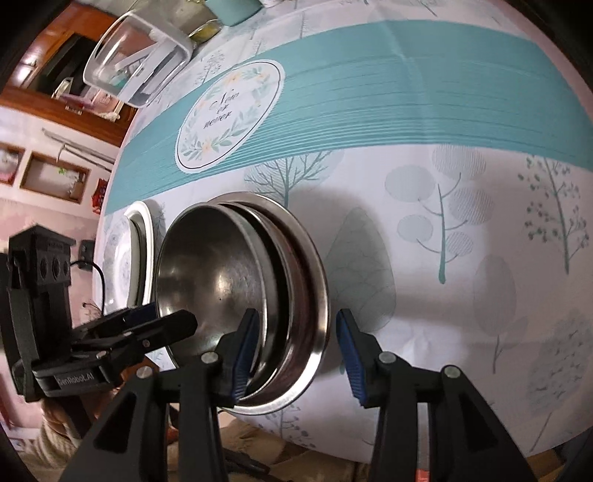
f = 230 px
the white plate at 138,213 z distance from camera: 29.6 centimetres
